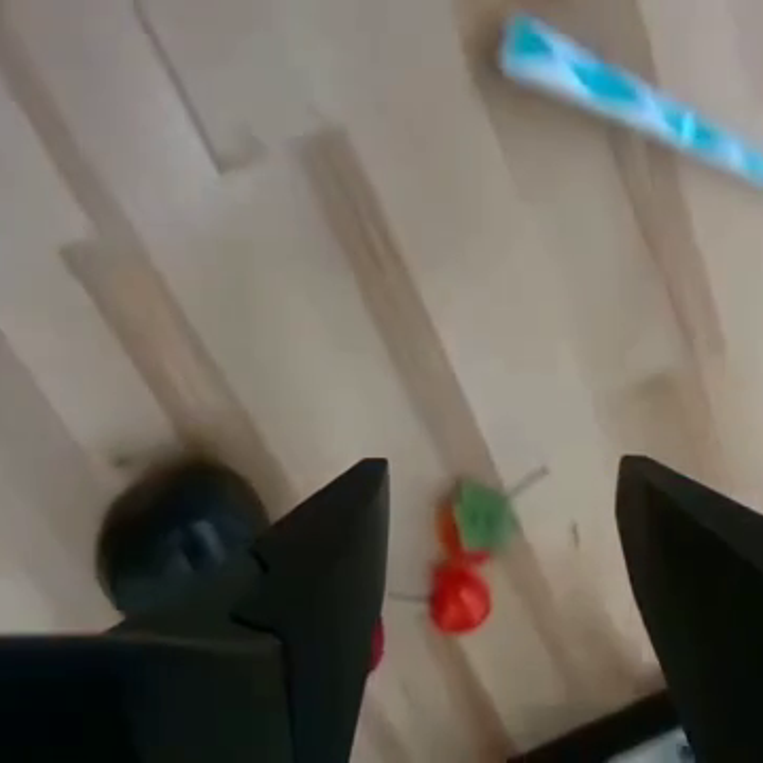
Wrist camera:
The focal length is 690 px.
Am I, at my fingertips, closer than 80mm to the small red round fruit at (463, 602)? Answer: No.
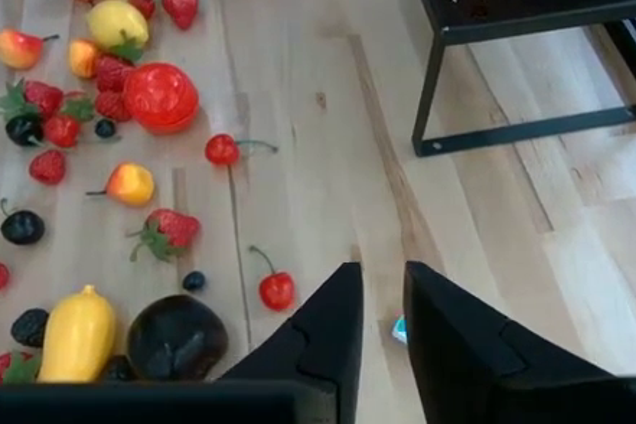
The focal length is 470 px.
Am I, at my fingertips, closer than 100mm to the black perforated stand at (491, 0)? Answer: No.
